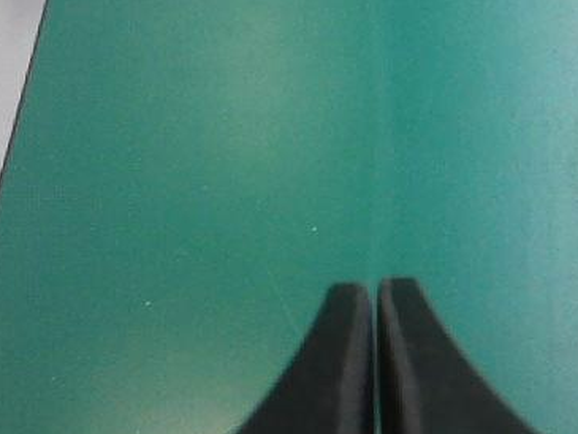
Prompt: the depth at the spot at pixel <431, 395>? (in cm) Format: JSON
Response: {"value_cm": 8.5}

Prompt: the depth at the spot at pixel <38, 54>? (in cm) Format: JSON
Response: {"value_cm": 42.3}

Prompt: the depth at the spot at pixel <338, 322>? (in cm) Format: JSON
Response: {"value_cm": 10.3}

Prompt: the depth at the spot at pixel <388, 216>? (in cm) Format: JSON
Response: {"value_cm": 34.7}

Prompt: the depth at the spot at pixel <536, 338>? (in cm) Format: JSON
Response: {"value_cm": 31.7}

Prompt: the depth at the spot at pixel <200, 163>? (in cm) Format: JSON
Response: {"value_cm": 37.9}

